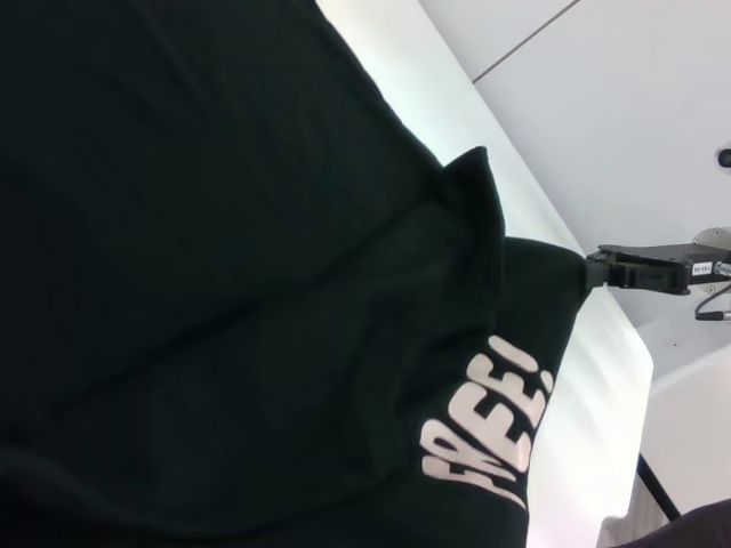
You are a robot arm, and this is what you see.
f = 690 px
- In this image, is point (217, 142) over 900mm away from the camera?
(A) No (B) Yes
- A
- how far point (217, 142) from point (332, 56)
(A) 411mm (B) 827mm (C) 205mm
- C
- Could you estimate how far point (672, 335) is from the camera?
(A) 463mm (B) 1005mm (C) 213mm
- B
